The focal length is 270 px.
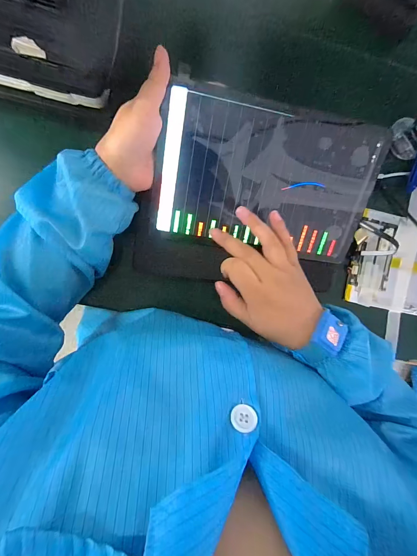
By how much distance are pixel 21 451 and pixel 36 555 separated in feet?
0.181

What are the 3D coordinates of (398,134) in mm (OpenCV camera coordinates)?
(257, -195, 365)

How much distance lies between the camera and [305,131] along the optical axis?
27.6cm

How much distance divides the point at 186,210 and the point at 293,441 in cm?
23.8

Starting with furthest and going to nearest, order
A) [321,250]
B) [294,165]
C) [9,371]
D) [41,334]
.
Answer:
[321,250], [294,165], [41,334], [9,371]

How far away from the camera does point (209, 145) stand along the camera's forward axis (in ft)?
0.891

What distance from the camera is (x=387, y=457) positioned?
235mm

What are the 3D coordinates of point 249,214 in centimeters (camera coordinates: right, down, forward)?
(4.0, -6.1, 25.9)

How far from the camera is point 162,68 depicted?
23.6cm

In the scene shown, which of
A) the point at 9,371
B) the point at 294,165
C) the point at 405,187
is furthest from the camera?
the point at 405,187

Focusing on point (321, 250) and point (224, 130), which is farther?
point (321, 250)

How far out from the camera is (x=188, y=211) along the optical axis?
0.297 m

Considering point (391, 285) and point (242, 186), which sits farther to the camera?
point (391, 285)

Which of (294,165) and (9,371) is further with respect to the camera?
(294,165)

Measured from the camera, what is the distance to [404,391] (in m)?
0.308

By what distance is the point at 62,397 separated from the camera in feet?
0.646

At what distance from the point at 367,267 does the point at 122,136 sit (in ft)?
1.103

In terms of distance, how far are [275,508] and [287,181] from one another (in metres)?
0.283

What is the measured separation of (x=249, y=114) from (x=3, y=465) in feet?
1.076

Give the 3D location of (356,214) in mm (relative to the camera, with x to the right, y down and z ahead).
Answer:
(175, -75, 318)

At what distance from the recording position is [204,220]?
0.302 meters

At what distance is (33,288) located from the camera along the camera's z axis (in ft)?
0.829

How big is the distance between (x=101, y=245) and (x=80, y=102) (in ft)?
0.500
